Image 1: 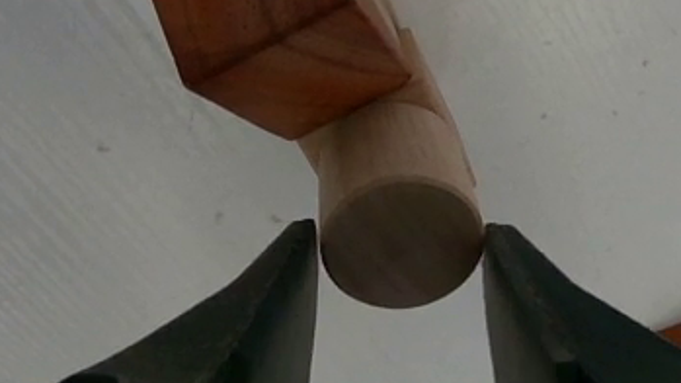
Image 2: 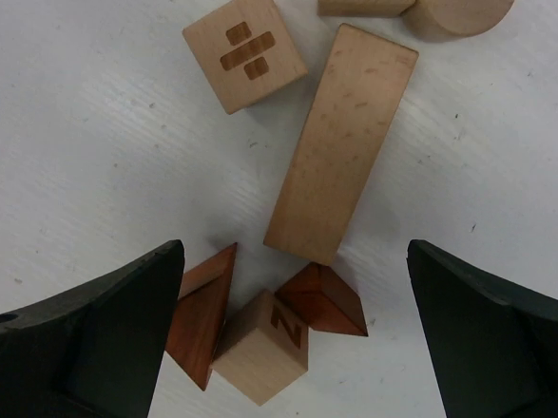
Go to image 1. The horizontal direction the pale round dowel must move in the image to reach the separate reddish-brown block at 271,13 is left.
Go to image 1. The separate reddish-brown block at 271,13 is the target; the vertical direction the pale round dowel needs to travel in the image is up.
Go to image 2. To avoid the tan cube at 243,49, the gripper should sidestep right.
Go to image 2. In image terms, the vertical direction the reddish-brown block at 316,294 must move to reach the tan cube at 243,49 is up.
